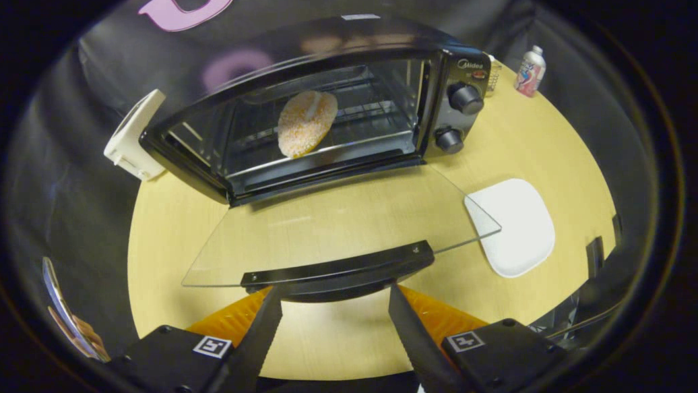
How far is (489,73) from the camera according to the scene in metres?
0.14

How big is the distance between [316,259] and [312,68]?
229 mm

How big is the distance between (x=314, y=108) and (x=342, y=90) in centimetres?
17.0

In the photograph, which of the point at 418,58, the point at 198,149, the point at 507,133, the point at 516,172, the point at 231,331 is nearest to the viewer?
the point at 231,331

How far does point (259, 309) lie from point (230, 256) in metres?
0.20

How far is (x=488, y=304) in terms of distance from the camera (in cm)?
19.8

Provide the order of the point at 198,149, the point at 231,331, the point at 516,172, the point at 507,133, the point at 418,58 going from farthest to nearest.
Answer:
the point at 507,133 → the point at 516,172 → the point at 198,149 → the point at 418,58 → the point at 231,331

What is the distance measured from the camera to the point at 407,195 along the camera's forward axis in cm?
28.7

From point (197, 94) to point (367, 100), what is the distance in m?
0.25

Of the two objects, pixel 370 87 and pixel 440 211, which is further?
pixel 370 87

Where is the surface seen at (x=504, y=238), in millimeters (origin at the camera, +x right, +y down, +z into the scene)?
(204, 60, 232)

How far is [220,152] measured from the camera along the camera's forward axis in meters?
0.24

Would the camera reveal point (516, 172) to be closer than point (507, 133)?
Yes

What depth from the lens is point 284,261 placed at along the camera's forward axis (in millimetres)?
256

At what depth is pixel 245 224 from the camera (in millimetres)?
289

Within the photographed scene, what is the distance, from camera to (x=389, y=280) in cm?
14.0

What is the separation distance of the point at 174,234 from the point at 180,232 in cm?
1.8

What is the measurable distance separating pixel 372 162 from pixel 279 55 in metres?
0.18

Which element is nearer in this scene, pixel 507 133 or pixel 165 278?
pixel 165 278

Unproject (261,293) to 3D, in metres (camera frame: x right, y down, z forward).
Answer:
(-0.058, 0.074, 0.126)

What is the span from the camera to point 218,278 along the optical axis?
0.25 meters

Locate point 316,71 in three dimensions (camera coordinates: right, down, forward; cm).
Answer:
(-2.2, -10.7, 13.7)

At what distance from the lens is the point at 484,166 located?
0.30 metres
